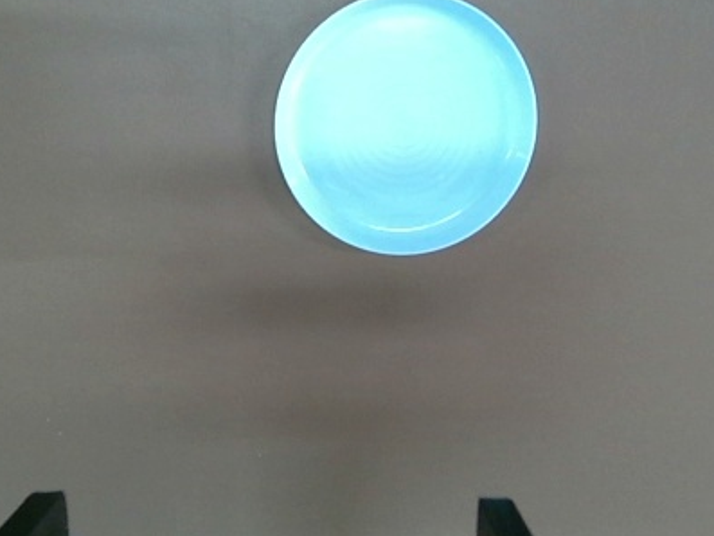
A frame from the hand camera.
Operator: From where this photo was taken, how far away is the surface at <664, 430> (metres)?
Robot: I'd say 0.605m.
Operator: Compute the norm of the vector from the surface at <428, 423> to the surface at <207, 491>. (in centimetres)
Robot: That's roughly 19.9cm.
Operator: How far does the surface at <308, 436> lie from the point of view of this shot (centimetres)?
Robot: Looks like 58.5cm.
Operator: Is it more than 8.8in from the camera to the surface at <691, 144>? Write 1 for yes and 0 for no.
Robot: 1
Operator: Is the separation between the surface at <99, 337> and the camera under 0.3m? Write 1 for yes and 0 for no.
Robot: 0
